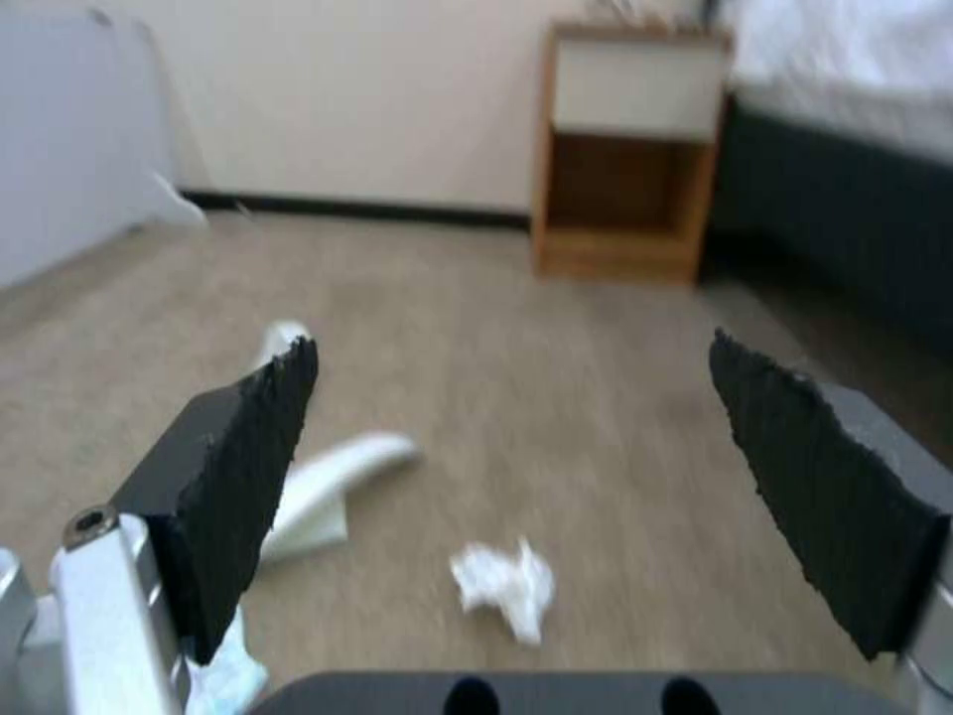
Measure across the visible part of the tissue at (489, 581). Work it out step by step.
Real size: about 10.8 cm
Edge pixels: (451, 571), (552, 599)
Size in pixels = sqrt((552 - 451)^2 + (599 - 571)^2) = 105 px
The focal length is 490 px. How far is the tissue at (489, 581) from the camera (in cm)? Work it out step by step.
Depth = focal length * real size / size in pixels = 490 * 10.8 / 105 = 50.4 cm
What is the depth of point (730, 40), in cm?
102.3
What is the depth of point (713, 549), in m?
0.589
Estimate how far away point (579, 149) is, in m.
1.353
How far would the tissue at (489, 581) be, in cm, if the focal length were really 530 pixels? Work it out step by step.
Depth = focal length * real size / size in pixels = 530 * 10.8 / 105 = 54.5 cm
